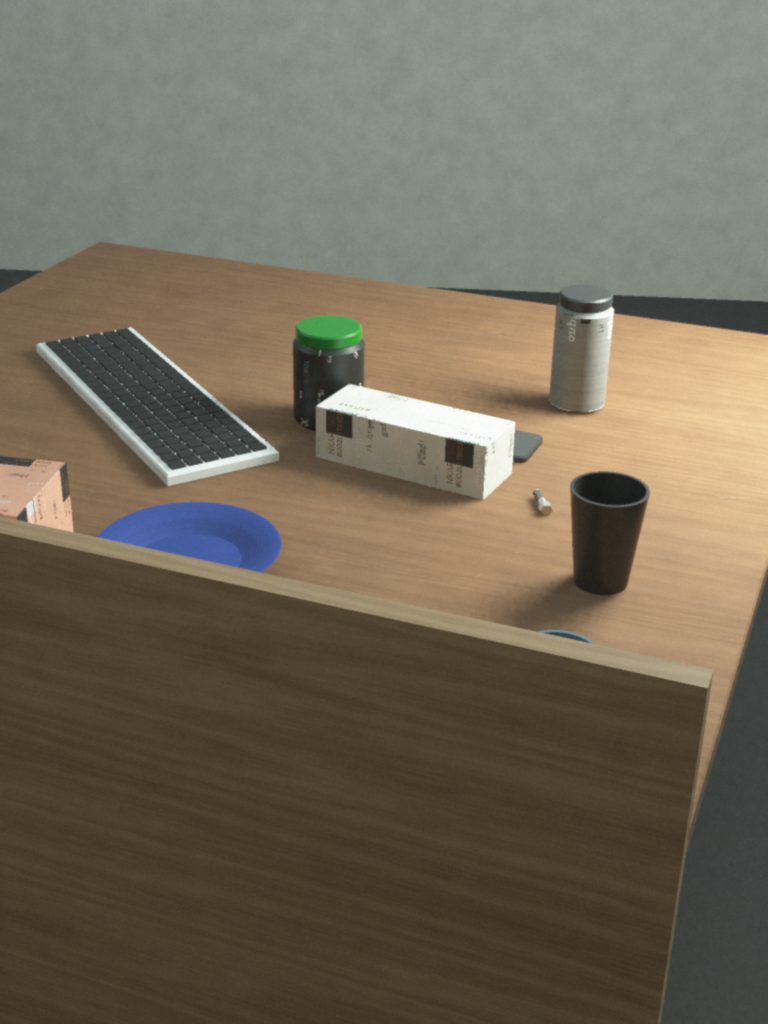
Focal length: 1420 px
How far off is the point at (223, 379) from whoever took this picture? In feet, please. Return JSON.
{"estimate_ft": 5.8}
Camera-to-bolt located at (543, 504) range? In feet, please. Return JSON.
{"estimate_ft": 4.7}
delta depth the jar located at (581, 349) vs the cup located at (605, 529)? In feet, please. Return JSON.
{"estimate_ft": 1.2}
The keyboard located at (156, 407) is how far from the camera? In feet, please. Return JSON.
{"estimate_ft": 5.4}
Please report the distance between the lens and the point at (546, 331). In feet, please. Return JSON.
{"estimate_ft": 6.3}
